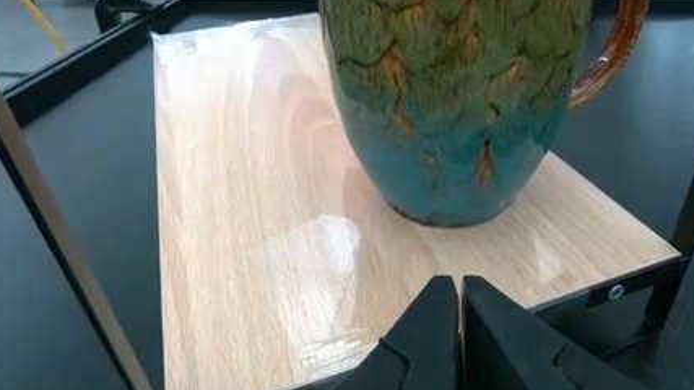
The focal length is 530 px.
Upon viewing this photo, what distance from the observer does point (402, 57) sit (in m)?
0.171

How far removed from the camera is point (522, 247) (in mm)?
214

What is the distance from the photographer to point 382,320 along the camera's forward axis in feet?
0.626

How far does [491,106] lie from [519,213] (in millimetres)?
74

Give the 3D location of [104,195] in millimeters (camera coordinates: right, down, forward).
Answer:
(-163, 1, 380)

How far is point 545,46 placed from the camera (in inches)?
6.63

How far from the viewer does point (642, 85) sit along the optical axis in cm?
45.1

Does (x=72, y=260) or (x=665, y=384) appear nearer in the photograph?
(x=72, y=260)

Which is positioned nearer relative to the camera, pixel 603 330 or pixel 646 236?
pixel 646 236

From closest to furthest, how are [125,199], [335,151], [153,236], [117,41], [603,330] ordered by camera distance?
1. [603,330]
2. [335,151]
3. [153,236]
4. [125,199]
5. [117,41]

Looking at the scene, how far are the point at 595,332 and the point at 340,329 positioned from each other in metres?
0.129

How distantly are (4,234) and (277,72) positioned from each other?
0.204m

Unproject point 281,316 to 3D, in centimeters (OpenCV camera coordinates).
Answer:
(-2.4, 4.5, 19.9)

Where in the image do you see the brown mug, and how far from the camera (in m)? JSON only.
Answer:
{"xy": [454, 60], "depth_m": 0.167}

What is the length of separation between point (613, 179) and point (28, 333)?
0.350 m

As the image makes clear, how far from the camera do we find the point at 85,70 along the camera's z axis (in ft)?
1.867

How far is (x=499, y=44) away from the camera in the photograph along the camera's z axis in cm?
16.4

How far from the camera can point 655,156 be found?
353mm
